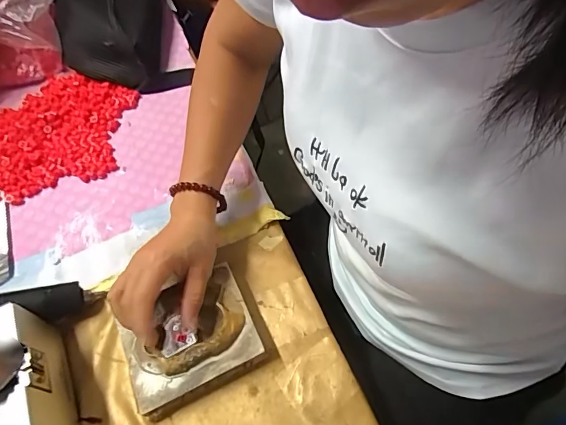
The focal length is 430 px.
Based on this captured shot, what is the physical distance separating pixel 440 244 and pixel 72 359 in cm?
38.6

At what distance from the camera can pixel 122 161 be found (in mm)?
579

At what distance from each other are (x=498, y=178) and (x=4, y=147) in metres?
0.613

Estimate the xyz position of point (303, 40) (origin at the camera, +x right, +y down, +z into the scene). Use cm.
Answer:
(1.3, -10.5, 26.6)

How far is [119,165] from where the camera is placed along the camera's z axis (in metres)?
0.575

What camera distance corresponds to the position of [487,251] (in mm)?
185

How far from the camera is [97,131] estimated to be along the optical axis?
61.0 cm

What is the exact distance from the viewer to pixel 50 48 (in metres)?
0.668

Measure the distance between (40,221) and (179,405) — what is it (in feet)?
0.949

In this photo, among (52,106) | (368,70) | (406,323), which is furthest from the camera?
(52,106)

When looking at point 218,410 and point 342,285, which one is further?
point 342,285

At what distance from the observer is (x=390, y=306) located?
37.2 cm

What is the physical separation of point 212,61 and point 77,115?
26.9 cm

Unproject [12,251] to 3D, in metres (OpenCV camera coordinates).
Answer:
(-0.299, 0.044, 0.518)

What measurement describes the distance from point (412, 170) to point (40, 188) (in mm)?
507

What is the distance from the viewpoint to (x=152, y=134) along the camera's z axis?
0.602 meters

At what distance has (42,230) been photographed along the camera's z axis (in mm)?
534

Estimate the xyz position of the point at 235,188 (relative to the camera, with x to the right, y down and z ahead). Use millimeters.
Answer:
(-55, -29, 531)

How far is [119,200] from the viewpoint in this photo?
0.541m

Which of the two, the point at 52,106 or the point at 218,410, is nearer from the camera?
the point at 218,410

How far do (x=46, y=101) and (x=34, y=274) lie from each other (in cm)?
27.4

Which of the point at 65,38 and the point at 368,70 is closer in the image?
the point at 368,70

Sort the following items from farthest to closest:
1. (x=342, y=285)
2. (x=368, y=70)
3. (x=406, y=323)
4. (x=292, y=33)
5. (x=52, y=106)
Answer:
1. (x=52, y=106)
2. (x=342, y=285)
3. (x=406, y=323)
4. (x=292, y=33)
5. (x=368, y=70)
